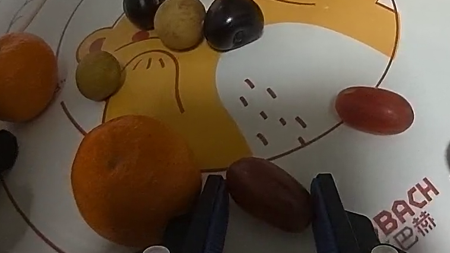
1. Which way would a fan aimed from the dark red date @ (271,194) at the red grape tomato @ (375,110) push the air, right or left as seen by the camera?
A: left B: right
B
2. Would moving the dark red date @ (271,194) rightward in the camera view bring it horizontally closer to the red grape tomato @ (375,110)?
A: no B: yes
B
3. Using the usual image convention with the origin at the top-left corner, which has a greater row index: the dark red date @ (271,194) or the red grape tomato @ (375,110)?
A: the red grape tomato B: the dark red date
B
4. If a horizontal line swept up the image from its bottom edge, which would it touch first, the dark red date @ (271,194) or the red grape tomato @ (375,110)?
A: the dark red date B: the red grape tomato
A
